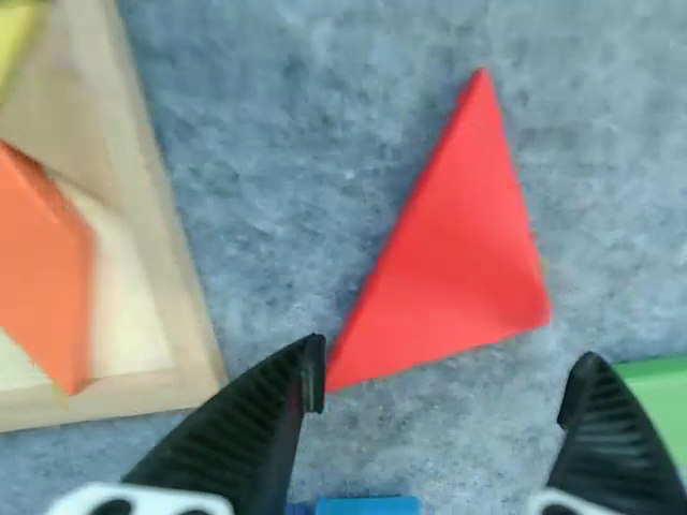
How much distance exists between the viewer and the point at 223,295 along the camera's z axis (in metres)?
0.135

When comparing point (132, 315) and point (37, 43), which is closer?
point (37, 43)

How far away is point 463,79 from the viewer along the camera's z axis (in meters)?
0.113

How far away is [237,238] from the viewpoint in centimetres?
12.8

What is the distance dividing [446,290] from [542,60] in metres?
0.059

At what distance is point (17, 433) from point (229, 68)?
135 millimetres

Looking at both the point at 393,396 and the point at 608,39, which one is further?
the point at 393,396

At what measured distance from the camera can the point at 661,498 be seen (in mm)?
75

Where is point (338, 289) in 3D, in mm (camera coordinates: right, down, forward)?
(-5, 9, 132)

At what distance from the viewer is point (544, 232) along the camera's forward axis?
0.410ft

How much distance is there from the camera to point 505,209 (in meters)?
0.117

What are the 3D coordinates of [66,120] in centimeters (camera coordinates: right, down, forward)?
(-6.6, -3.1, 11.0)

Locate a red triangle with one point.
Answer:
(451, 259)

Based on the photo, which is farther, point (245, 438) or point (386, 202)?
point (386, 202)

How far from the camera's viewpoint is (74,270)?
120mm

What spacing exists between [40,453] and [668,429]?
0.193 meters

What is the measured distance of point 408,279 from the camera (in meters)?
0.125

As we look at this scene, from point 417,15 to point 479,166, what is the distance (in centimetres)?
3.7
